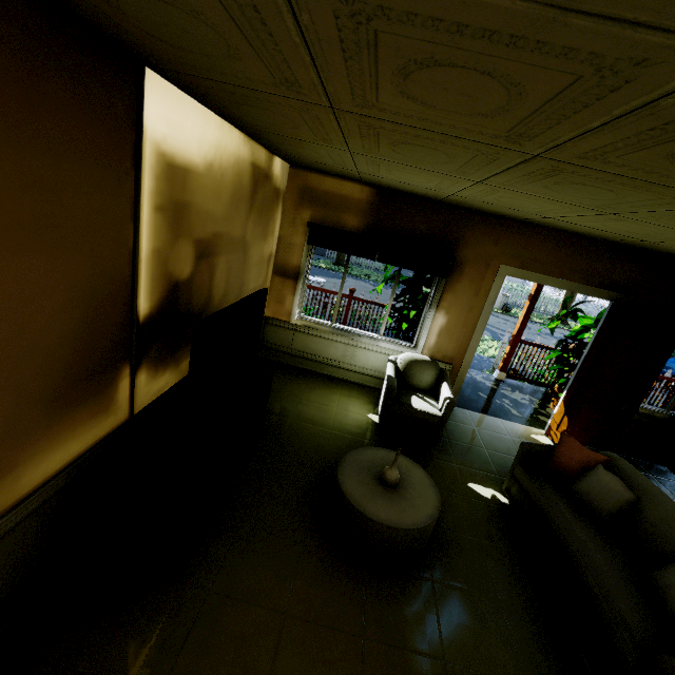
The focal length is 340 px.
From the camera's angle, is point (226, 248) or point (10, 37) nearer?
point (10, 37)

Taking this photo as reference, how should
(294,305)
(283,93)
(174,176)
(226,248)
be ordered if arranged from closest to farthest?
1. (283,93)
2. (174,176)
3. (226,248)
4. (294,305)

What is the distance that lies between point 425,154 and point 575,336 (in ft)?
16.9

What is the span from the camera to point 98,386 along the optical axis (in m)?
1.98

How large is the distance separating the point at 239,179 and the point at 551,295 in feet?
133

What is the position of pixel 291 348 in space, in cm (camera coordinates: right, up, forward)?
(-71, -17, 521)

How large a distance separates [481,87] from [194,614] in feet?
9.46

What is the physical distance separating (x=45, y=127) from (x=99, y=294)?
0.78m

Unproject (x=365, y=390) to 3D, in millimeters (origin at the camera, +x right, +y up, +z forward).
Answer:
(424, -808, 5117)

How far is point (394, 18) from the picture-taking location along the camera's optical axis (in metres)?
0.83

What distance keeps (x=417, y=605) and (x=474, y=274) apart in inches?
148

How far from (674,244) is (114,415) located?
16.1 feet

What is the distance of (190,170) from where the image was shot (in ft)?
7.59

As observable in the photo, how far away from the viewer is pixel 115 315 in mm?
1963

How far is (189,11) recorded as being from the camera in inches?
41.1

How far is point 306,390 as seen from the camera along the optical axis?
4.71 meters

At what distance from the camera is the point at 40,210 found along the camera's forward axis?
1.38 metres

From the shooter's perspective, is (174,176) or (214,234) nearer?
(174,176)

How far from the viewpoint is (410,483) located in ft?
9.52

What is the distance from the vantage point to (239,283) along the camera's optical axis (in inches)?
148

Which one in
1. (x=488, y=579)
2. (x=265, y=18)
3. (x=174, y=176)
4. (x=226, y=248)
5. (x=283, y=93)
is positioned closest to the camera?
(x=265, y=18)

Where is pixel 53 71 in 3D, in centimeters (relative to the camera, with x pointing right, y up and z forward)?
(-109, 102, 129)

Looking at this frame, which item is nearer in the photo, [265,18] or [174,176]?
[265,18]
